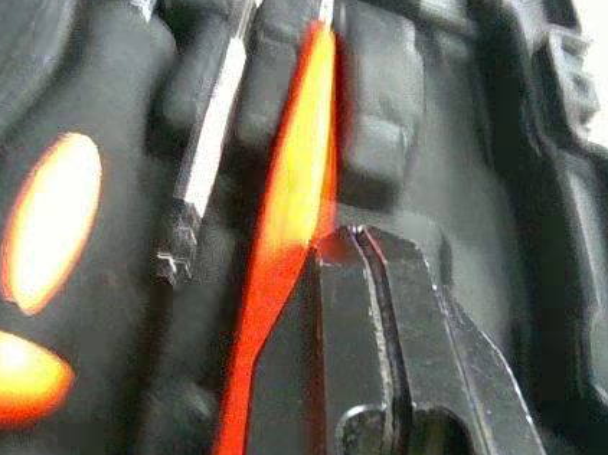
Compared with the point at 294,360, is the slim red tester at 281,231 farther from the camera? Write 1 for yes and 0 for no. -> 1
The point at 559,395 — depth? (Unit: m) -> The point at 559,395 sits about 0.108 metres away.
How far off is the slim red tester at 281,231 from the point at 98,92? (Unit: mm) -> About 41 millimetres.
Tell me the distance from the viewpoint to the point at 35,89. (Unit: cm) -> About 9.8 centimetres.
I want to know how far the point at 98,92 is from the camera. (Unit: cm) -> Somewhere near 10.1 centimetres.
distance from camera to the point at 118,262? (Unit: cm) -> 9.5 centimetres from the camera.
